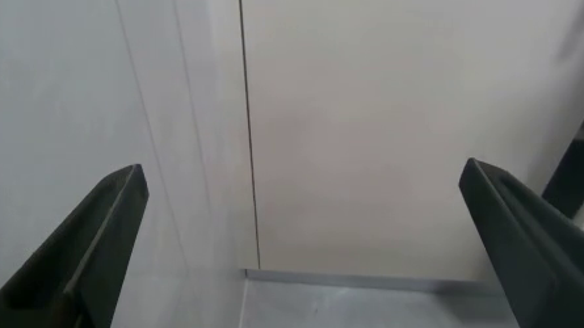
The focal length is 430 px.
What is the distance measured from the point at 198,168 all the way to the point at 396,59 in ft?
0.808

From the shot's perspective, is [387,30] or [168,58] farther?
[387,30]

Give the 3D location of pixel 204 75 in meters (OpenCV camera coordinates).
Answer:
(-0.088, -0.088, 0.431)

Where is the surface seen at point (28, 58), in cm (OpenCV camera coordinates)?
(-10.5, -4.2, 16.9)

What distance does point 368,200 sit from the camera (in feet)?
2.060

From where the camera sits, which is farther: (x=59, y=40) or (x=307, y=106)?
(x=307, y=106)

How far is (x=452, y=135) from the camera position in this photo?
0.550 m

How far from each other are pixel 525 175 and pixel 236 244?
17.11 inches

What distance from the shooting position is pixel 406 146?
562 mm

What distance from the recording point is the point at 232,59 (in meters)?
0.488

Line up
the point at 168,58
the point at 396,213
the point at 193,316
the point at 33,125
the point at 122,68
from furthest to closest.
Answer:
the point at 396,213 > the point at 193,316 > the point at 168,58 > the point at 122,68 > the point at 33,125

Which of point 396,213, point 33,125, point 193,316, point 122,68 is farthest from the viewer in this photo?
point 396,213

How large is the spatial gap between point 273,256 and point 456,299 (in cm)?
39.5

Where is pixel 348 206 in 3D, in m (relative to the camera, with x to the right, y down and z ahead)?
(0.082, 0.064, 0.638)

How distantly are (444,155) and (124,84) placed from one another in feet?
1.430

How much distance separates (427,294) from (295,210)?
389mm

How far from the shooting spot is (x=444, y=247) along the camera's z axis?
2.247 feet

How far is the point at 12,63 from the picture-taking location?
161 mm

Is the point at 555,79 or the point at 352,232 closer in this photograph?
the point at 555,79

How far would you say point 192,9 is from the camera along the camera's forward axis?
0.385m

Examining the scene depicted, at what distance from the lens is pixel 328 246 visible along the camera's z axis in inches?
27.49

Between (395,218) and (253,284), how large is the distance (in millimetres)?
352

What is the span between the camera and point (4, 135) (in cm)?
15.7
